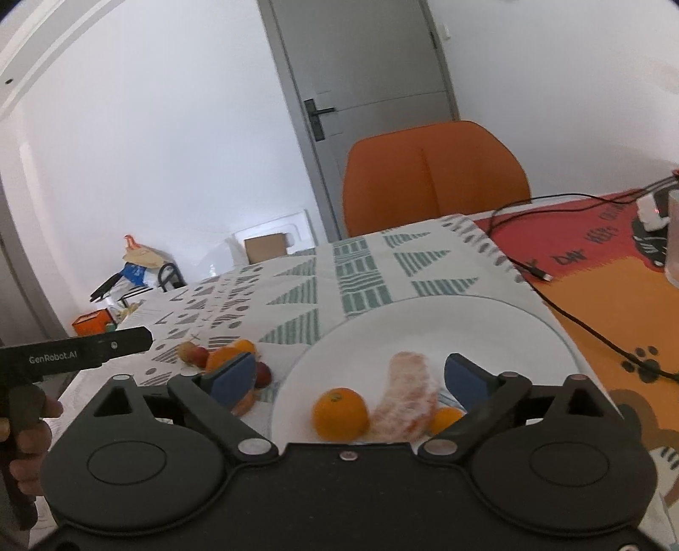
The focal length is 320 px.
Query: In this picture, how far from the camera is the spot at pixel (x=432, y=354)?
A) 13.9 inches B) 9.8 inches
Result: B
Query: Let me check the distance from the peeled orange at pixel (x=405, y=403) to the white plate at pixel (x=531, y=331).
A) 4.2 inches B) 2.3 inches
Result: A
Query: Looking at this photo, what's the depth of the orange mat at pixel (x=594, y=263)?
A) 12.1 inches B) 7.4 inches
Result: A
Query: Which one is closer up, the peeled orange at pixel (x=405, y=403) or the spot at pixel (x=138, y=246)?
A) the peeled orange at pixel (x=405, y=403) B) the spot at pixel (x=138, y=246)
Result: A
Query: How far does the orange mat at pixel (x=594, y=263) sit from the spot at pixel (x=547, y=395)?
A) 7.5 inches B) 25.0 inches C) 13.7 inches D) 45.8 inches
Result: C
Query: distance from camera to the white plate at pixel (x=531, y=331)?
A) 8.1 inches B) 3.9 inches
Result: A
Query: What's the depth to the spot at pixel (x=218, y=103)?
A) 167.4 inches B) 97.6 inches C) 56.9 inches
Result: C
